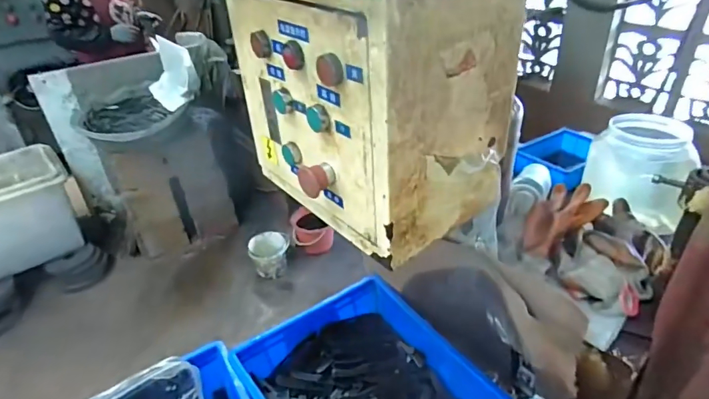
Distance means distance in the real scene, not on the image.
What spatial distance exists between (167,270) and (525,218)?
181.8 cm

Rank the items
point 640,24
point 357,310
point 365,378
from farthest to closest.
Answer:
1. point 640,24
2. point 357,310
3. point 365,378

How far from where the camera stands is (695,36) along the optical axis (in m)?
1.957

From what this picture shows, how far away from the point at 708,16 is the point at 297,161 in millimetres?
2266

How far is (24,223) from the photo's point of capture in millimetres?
1850

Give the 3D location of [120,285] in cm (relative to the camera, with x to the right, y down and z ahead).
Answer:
(-104.3, 38.0, 200.3)

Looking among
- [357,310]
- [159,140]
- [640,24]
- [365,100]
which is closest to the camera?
[365,100]

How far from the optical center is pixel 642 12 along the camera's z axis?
208.7cm

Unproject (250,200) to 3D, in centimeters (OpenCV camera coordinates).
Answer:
(-52.6, 0.1, 224.7)

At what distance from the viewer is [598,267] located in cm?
57.0

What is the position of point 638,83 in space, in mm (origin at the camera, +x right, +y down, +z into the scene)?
(1484, -605, 2214)

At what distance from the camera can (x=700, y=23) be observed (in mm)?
1935

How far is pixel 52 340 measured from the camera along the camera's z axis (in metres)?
1.861

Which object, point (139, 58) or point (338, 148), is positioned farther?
point (139, 58)

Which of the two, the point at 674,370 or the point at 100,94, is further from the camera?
the point at 100,94

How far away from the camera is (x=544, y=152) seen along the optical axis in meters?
1.027

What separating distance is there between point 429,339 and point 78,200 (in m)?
2.133

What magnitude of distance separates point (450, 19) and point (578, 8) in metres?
2.401

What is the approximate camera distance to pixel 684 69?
6.643 ft

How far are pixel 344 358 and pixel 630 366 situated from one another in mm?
444

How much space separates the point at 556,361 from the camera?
0.536 meters

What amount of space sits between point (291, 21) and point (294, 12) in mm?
10

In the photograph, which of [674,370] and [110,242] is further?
[110,242]
